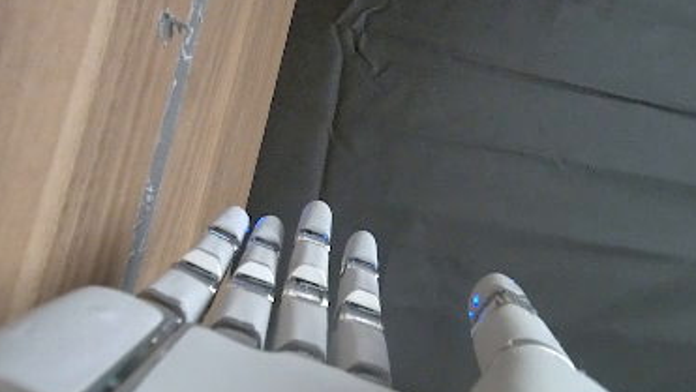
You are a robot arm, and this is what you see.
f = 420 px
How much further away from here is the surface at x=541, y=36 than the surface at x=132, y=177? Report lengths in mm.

329 millimetres

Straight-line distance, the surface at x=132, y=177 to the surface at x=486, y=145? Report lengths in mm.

410 millimetres

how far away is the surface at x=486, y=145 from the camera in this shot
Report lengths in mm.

512 millimetres

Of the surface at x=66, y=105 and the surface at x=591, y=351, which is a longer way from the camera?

the surface at x=591, y=351

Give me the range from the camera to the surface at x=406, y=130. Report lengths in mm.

508 millimetres

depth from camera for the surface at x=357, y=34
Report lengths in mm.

523 millimetres

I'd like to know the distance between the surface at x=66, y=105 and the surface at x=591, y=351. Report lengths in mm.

557 millimetres

